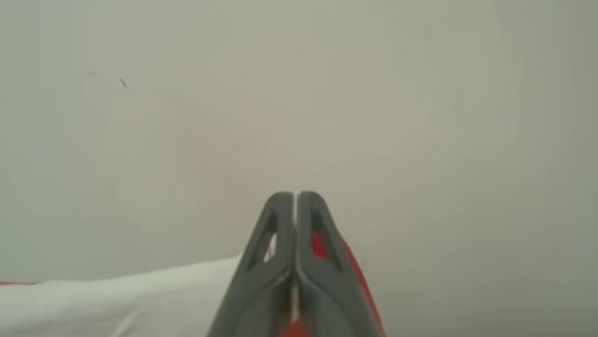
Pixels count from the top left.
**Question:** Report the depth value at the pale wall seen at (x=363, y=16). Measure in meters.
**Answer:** Roughly 0.317 m

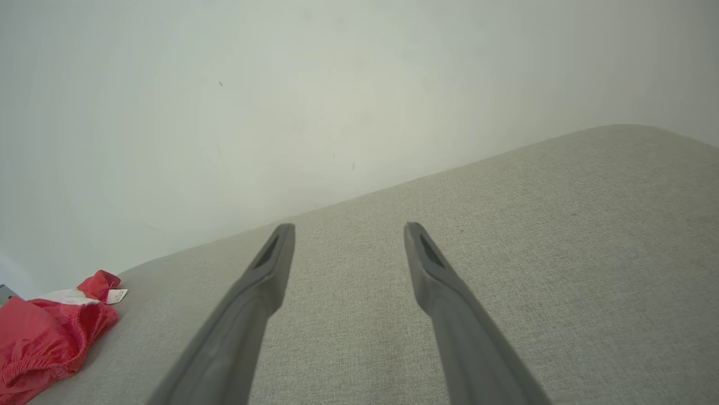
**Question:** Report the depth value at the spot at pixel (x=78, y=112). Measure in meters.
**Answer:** Roughly 0.550 m

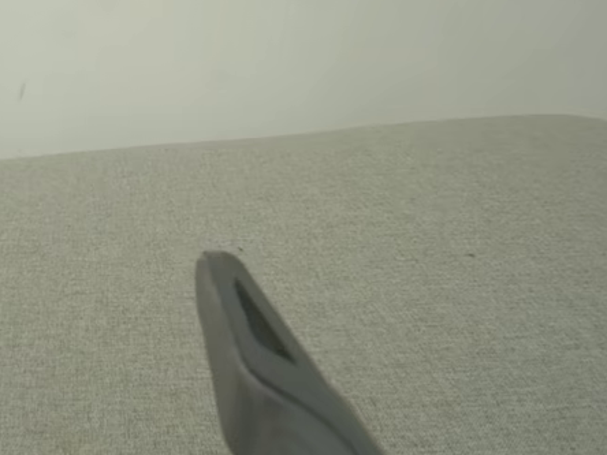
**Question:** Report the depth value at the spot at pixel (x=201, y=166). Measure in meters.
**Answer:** Roughly 0.409 m

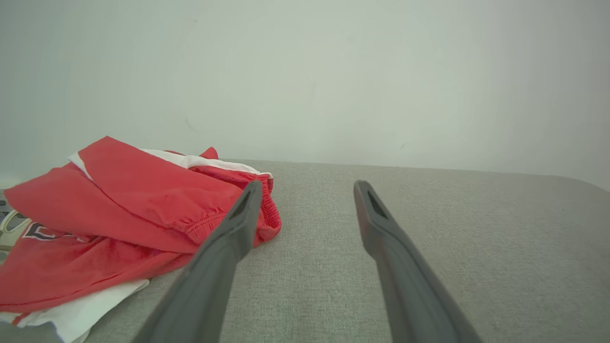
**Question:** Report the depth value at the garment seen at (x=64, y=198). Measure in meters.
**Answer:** Roughly 0.189 m

